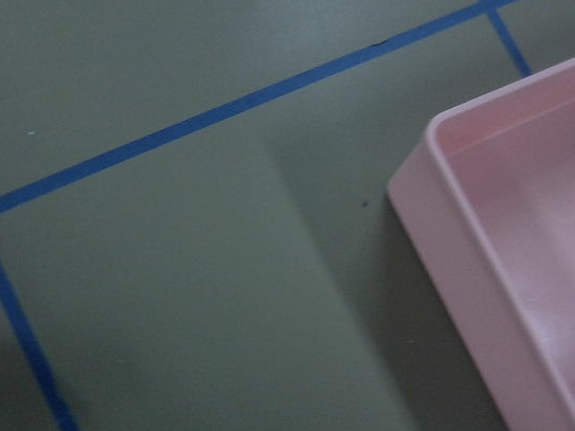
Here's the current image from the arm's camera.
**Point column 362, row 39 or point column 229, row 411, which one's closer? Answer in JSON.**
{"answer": "point column 229, row 411"}

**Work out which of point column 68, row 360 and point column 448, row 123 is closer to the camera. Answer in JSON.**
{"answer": "point column 448, row 123"}

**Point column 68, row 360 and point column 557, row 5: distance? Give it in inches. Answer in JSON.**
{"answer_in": 17.5}

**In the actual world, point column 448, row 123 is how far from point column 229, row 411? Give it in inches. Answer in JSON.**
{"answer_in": 8.6}

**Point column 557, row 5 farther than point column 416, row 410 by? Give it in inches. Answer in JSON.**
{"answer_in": 2.8}

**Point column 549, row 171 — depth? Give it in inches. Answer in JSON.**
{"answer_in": 14.2}

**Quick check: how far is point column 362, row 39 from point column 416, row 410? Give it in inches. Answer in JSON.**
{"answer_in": 10.4}

